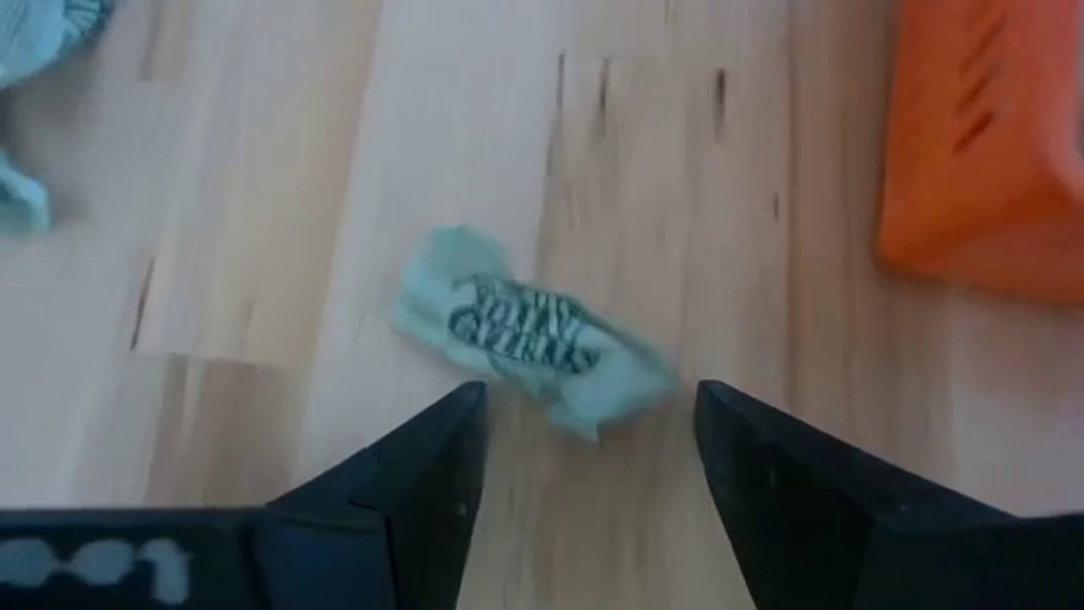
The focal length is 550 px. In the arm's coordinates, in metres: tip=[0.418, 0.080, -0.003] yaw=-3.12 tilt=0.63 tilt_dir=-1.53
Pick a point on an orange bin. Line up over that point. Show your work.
Orange bin: pixel (993, 153)
Spot straight below the gripper: (596, 406)
Error right in the image ≈ 0.053 m
Error up in the image ≈ 0.030 m
Image right, in the arm's axes = (cos(yaw), sin(yaw)) = (cos(-3.12), sin(-3.12)) = (-1.000, -0.022)
Image up, in the arm's axes = (-sin(yaw), cos(yaw)) = (0.022, -1.000)
Move = error right × image right + error up × image up = 0.053 × (-1.000, -0.022) + 0.030 × (0.022, -1.000) = (-0.052, -0.031) m
Goal = tip + move = (0.418, 0.080) + (-0.052, -0.031) = (0.366, 0.049) m
Length of the move = √((-0.052)² + (-0.031)²) = 0.061 m
Lined up before the move (within 0.02 m)? 0.061 ≥ 0.02, so no
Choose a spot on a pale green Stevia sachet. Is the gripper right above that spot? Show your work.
Pale green Stevia sachet: pixel (529, 353)
Spot straight below the gripper: (596, 406)
Error right in the image ≈ -0.013 m
Error up in the image ≈ 0.008 m
Image right, in the arm's axes = (cos(yaw), sin(yaw)) = (cos(-3.12), sin(-3.12)) = (-1.000, -0.022)
Image up, in the arm's axes = (-sin(yaw), cos(yaw)) = (0.022, -1.000)
Move = error right × image right + error up × image up = -0.013 × (-1.000, -0.022) + 0.008 × (0.022, -1.000) = (0.013, -0.008) m
Goal = tip + move = (0.418, 0.080) + (0.013, -0.008) = (0.431, 0.072) m
Length of the move = √(0.013² + (-0.008)²) = 0.015 m
Lined up (within 0.02 m)? 0.015 < 0.02, so yes
